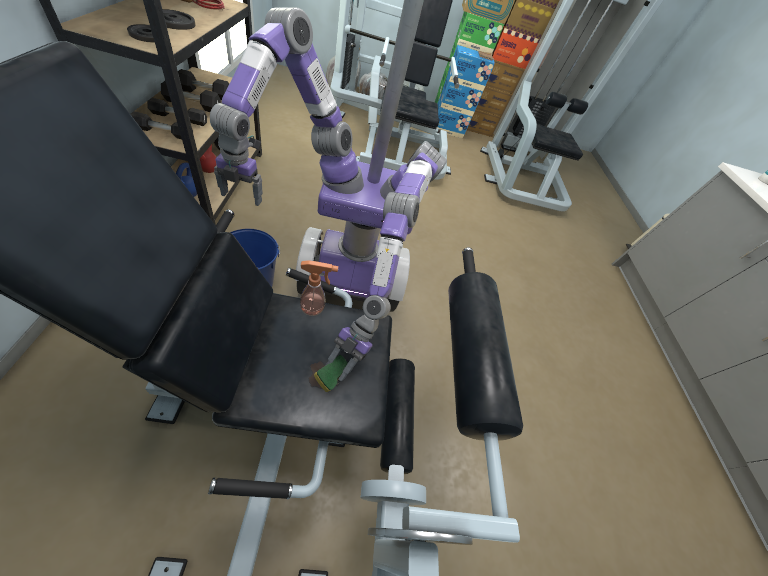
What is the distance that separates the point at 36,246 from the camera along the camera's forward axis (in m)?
0.456

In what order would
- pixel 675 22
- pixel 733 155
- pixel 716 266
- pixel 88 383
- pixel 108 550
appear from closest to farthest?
pixel 108 550
pixel 88 383
pixel 716 266
pixel 733 155
pixel 675 22

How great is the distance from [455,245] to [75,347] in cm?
213.5

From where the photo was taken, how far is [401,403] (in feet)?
4.030

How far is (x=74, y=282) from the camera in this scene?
50.0 centimetres

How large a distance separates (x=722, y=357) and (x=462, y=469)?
1.601 m

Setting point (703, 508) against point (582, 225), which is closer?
point (703, 508)

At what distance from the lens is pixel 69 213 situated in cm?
49.8

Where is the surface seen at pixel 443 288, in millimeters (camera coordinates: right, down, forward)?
(378, 3, 2024)

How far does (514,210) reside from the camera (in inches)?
108.87

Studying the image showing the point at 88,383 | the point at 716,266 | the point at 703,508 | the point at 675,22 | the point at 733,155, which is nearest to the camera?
the point at 88,383

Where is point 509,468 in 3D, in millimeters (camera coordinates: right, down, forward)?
(570, 819, 1445)

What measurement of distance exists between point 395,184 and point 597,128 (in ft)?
12.671

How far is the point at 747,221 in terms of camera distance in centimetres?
175.3

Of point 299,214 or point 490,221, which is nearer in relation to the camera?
point 299,214

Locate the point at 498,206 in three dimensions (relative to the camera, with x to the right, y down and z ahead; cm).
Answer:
(98.8, -70.3, 274.7)

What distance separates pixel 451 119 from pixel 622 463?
10.237 feet

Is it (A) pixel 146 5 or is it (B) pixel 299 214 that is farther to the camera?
(B) pixel 299 214

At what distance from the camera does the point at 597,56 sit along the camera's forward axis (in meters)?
2.812

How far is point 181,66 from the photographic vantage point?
6.330 feet

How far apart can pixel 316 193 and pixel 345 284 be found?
3.388ft

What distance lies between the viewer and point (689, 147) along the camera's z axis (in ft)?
9.062

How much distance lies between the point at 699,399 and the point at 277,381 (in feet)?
7.833
